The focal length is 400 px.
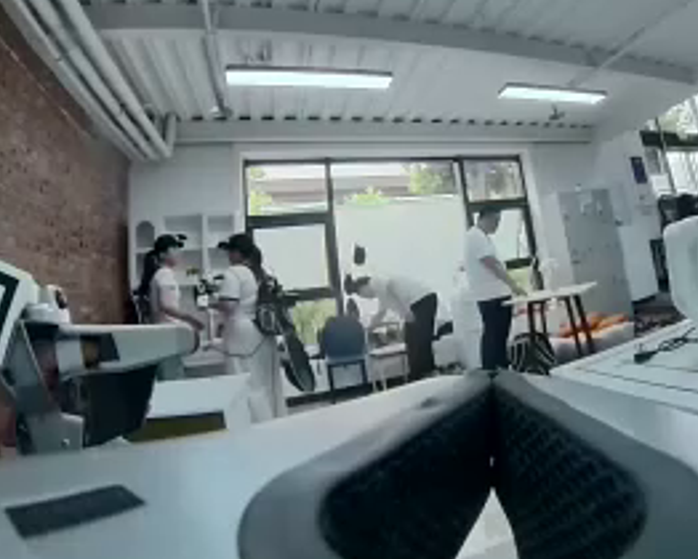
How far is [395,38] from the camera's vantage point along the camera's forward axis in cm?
255.8

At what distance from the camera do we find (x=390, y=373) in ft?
14.950

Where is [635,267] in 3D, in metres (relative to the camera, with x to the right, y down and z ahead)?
(3.740, 0.007, 4.505)

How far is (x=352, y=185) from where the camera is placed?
480.2 cm

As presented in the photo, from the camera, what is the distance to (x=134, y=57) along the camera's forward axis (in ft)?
9.799

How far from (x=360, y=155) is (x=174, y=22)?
269.7 cm

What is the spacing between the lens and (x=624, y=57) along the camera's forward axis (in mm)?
2840

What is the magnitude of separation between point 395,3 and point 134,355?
2851 millimetres

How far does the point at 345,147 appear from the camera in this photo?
15.340ft

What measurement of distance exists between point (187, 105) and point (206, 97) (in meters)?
0.268

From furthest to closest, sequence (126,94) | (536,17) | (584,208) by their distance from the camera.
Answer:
(584,208)
(126,94)
(536,17)

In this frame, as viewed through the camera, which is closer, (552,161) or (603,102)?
(603,102)

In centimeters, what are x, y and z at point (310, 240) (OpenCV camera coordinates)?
(-44.9, -43.5, 482.7)

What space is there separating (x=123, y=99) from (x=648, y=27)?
4.348 m

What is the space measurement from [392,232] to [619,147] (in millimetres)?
3307

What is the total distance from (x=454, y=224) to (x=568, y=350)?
7.200ft

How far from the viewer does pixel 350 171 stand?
4788 mm

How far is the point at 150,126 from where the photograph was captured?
3443 mm

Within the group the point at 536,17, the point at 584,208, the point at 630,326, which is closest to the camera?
the point at 536,17

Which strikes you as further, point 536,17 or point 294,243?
point 294,243

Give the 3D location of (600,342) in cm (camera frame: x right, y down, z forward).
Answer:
(226.2, 69.3, 331.7)

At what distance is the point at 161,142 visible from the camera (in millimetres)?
3800

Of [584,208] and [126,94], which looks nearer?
[126,94]
